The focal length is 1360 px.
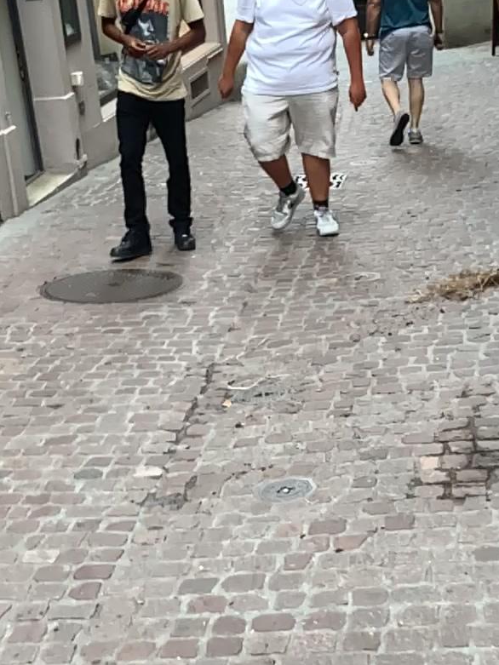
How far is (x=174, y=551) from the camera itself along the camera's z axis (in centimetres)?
375

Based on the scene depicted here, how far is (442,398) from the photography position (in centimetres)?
471

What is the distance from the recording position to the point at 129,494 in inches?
165

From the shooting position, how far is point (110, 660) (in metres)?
3.18
